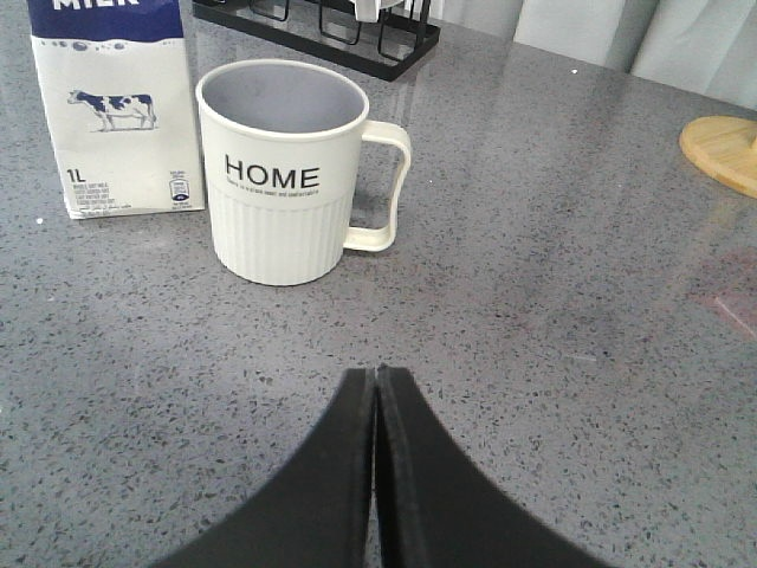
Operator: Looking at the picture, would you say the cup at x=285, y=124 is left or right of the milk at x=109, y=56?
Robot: right
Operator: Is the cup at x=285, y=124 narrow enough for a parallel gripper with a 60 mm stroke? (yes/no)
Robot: no
